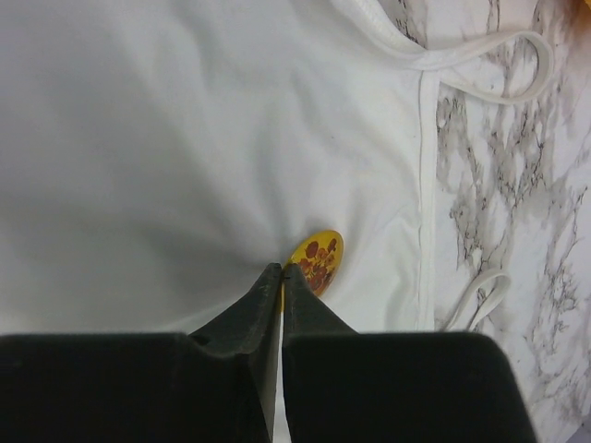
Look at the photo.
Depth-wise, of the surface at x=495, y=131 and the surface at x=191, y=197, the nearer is the surface at x=191, y=197.
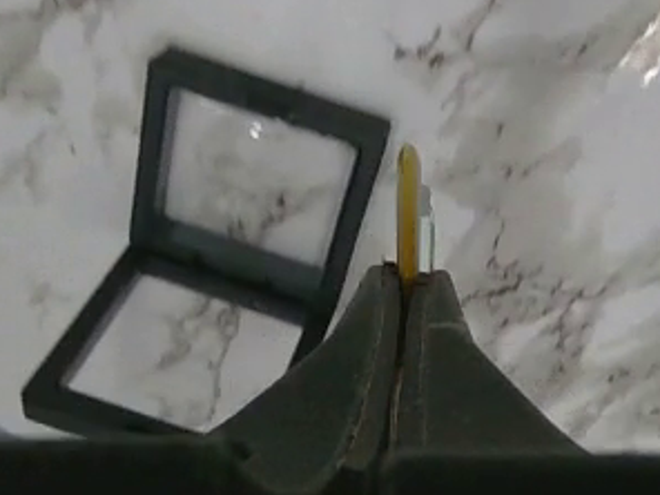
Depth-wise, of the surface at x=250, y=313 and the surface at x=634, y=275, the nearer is the surface at x=634, y=275.
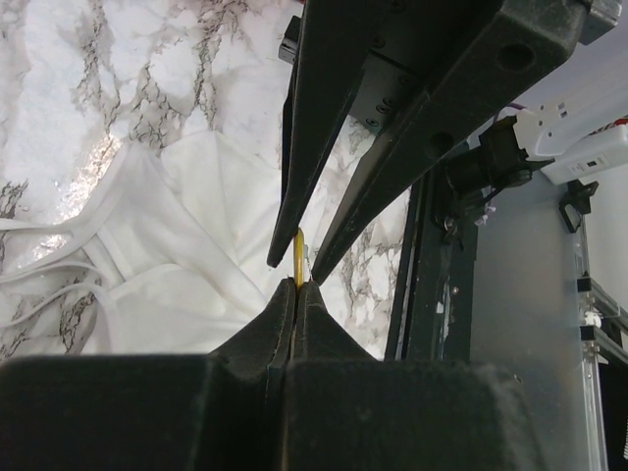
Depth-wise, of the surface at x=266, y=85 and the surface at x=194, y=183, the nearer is the surface at x=194, y=183.
